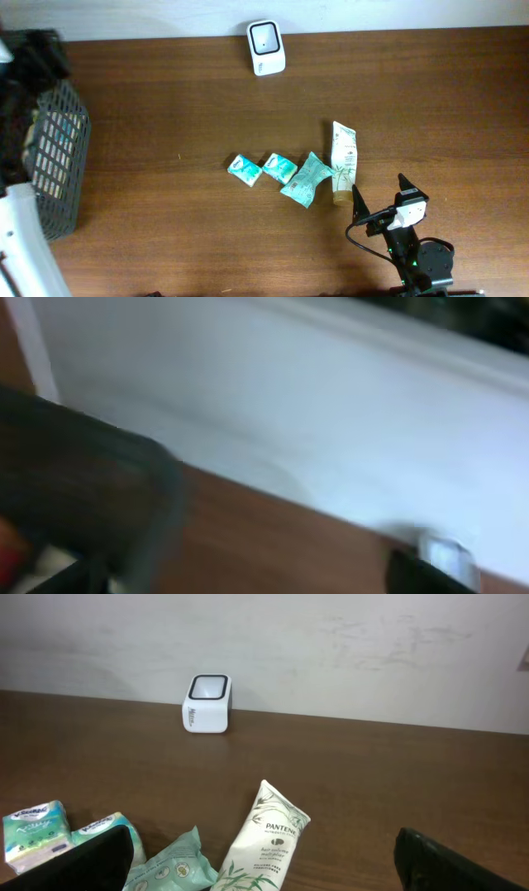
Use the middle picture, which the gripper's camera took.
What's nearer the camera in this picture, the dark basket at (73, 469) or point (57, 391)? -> the dark basket at (73, 469)
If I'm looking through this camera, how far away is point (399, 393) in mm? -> approximately 478 millimetres
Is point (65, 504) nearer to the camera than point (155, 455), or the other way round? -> point (155, 455)
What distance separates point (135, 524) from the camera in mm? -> approximately 401 millimetres
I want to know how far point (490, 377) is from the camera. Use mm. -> approximately 436 millimetres
